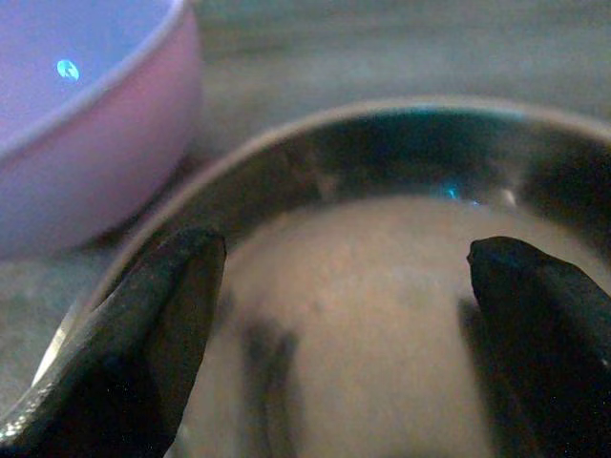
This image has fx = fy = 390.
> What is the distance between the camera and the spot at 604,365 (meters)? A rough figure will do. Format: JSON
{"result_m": 0.05}
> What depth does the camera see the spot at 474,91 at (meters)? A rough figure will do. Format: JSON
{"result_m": 0.16}
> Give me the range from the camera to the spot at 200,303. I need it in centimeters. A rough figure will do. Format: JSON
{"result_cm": 8}
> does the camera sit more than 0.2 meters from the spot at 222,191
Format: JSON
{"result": false}
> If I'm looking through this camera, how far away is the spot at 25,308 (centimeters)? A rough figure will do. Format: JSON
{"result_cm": 14}
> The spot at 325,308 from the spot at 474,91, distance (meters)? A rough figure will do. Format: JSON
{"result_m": 0.11}
